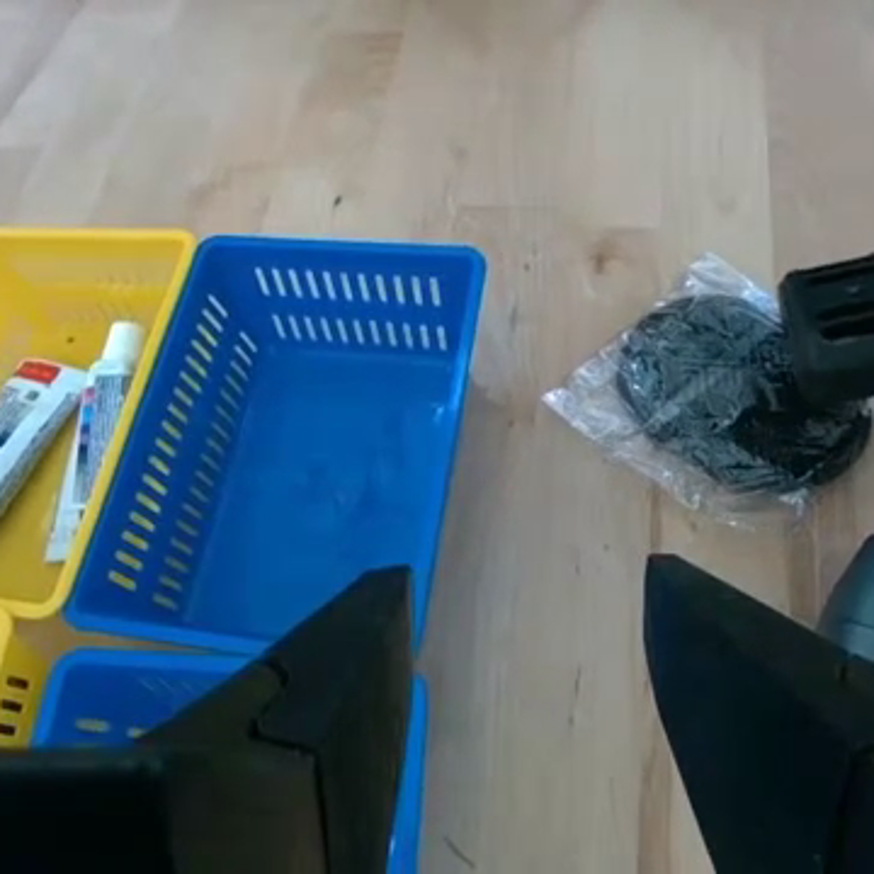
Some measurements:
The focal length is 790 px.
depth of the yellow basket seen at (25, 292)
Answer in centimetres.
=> approx. 34.0 cm
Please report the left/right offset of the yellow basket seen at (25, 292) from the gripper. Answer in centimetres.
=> 19.6 cm left
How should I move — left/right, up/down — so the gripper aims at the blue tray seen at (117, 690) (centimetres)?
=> 10.9 cm left, 9.1 cm down
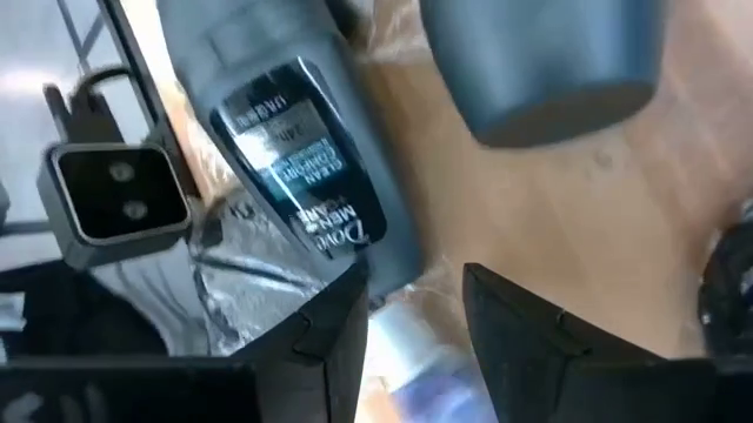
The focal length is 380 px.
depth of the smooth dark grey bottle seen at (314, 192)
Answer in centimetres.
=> approx. 9.3 cm
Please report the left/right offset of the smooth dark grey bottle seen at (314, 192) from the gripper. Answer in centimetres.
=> 2.6 cm left
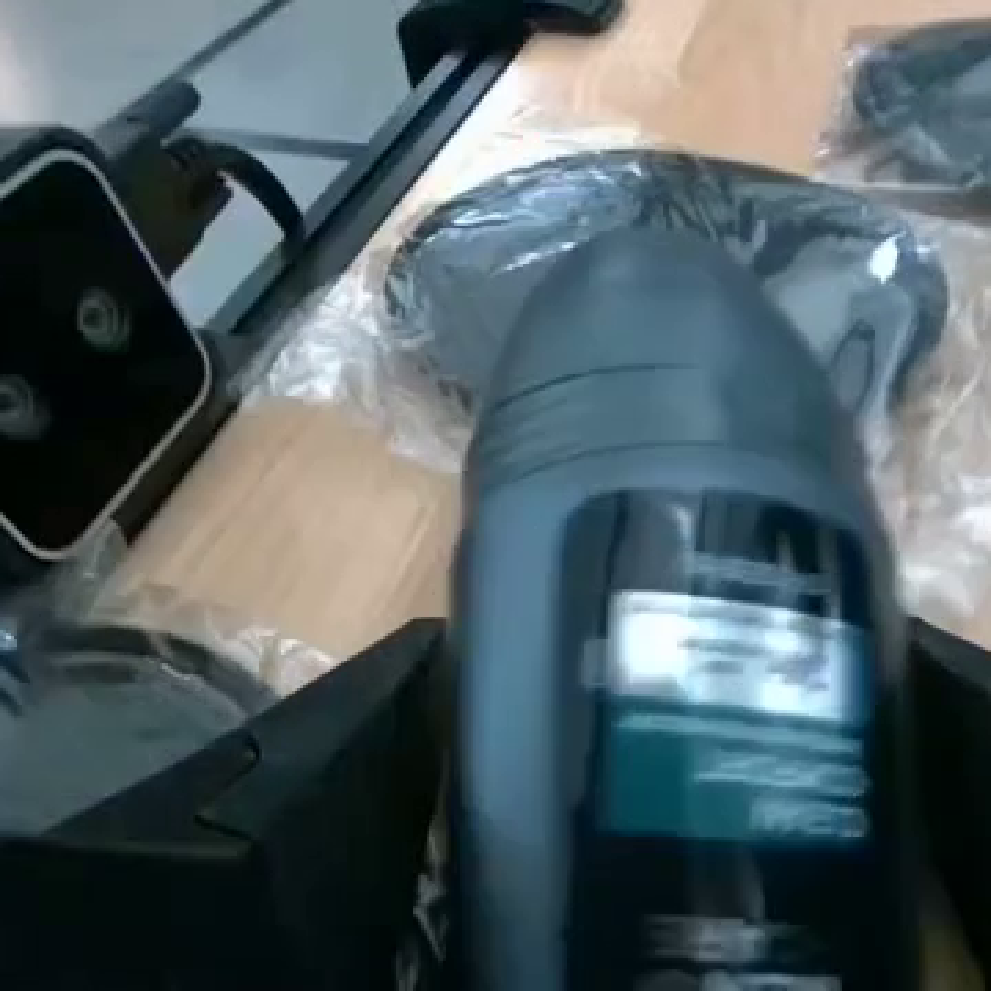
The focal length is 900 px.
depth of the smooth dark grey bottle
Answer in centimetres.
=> approx. 7.2 cm
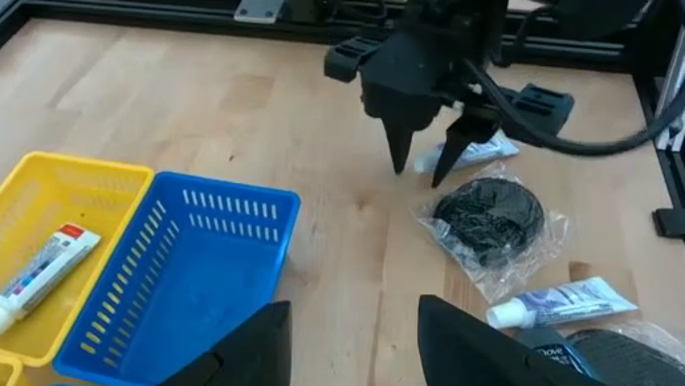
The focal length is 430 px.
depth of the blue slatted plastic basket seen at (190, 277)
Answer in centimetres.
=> approx. 32.9 cm
